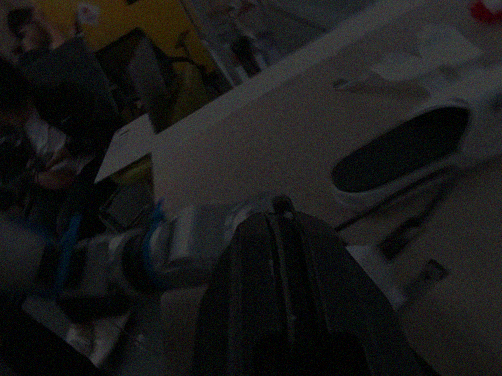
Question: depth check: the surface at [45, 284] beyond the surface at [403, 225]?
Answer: Yep.

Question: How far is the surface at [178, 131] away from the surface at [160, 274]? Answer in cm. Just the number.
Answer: 53.5

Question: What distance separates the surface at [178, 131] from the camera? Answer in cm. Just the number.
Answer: 78.2

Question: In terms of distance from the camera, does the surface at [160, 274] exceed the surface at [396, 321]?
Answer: Yep.

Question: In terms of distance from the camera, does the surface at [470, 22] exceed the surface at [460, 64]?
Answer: Yep.

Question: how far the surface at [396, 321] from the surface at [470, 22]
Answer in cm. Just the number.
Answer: 59.0

